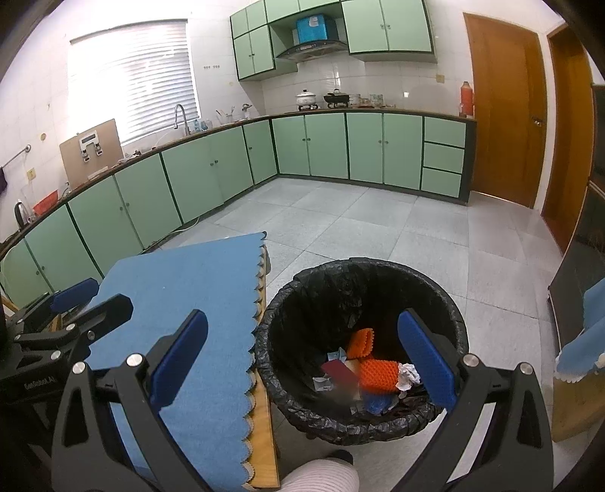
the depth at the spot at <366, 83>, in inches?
76.6 in
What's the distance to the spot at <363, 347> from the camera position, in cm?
41.5 cm
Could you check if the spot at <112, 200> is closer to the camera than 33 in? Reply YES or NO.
NO
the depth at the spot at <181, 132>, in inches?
75.7 in
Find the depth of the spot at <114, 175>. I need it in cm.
118.8 cm
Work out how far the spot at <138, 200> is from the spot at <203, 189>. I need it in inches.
24.5 in
